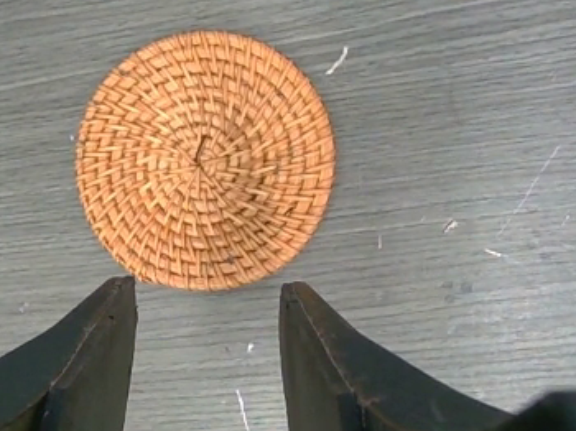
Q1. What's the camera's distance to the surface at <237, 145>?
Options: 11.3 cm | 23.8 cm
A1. 23.8 cm

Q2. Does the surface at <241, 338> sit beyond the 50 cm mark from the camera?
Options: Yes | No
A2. No

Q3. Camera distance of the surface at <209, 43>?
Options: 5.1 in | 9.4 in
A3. 9.4 in

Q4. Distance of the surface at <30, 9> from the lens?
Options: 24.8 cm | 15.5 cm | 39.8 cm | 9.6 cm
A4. 24.8 cm

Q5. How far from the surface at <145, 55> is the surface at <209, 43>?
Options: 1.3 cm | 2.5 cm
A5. 2.5 cm

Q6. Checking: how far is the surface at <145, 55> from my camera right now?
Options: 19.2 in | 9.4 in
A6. 9.4 in

